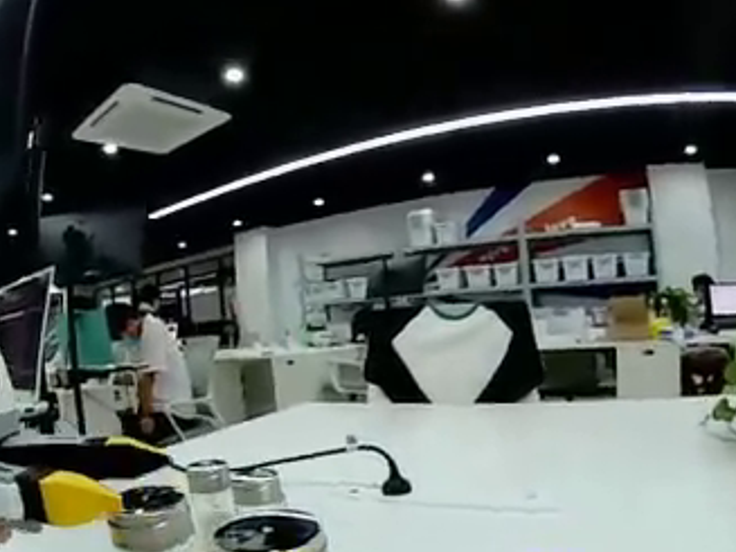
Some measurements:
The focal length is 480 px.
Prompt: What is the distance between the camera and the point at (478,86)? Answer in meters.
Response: 3.622 meters.

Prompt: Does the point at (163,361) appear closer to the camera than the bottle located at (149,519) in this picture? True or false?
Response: False.

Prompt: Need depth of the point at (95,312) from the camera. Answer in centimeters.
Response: 181.1 centimeters.

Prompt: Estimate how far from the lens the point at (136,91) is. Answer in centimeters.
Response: 258.2 centimeters.

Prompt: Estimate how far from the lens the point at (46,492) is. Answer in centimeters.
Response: 18.5 centimeters.

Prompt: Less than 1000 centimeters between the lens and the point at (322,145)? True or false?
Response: True.

